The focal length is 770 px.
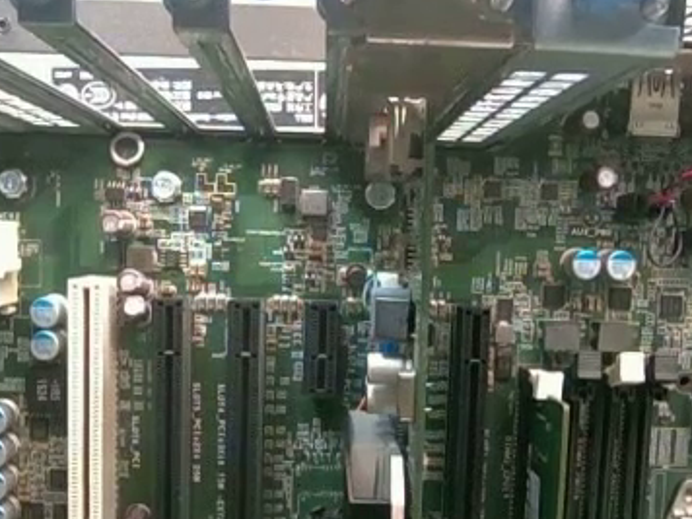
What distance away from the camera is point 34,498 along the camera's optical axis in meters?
0.21

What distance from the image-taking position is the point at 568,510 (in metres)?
0.21

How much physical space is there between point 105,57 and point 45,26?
19mm

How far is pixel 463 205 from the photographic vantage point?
0.21m

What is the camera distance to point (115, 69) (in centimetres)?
13.2

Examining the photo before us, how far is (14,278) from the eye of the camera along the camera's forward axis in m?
0.20

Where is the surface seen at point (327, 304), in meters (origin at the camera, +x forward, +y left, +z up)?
(0.208, 0.005, -0.012)

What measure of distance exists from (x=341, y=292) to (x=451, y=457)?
0.06 meters

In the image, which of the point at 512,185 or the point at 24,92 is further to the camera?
the point at 512,185

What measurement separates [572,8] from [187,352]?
0.14m

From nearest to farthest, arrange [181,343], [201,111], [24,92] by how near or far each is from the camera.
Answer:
[24,92] → [201,111] → [181,343]

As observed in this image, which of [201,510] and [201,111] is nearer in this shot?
[201,111]

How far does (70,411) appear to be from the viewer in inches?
7.87

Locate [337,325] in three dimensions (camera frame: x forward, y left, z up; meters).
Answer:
(0.208, 0.002, -0.018)

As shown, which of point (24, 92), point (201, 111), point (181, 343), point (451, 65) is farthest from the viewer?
point (181, 343)

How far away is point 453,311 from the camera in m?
0.21

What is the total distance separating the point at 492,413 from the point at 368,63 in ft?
0.42

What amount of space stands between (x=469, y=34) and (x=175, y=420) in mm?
144

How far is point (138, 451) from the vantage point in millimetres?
211

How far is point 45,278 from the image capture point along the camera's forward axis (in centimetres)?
21.0

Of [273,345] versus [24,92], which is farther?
[273,345]

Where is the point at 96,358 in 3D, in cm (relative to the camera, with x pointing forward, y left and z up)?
(20.0, 6.6, -2.6)

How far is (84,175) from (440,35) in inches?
5.32
